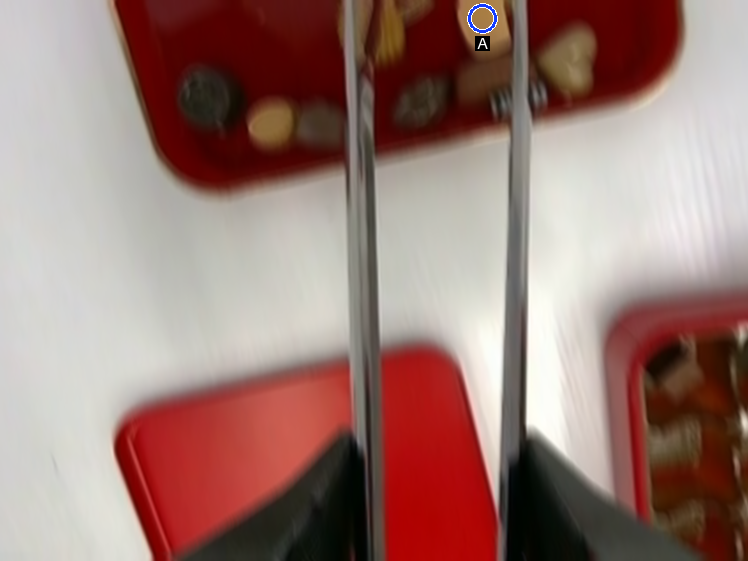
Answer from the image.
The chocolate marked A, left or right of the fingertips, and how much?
18 mm to the right
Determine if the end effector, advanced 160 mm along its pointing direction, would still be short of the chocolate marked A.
Yes
